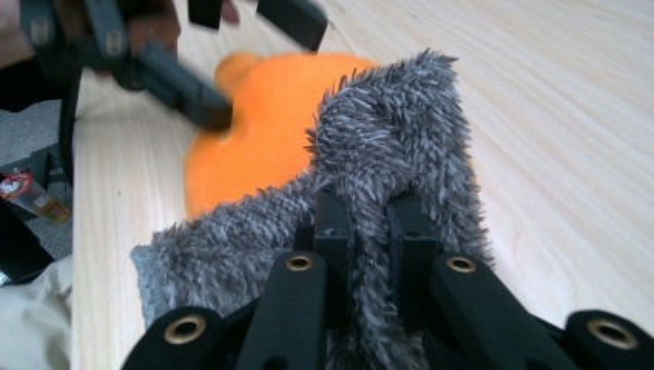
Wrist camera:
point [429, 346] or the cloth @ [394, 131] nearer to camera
point [429, 346]
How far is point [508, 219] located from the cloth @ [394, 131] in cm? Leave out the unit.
14.7
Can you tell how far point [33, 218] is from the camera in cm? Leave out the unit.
108.7
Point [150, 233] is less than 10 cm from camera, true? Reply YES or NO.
NO
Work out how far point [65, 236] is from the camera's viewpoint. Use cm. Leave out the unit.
104.9
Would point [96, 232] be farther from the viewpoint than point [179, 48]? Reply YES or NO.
NO
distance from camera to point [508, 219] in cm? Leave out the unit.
20.1
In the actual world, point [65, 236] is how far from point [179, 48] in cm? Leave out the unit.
100.9
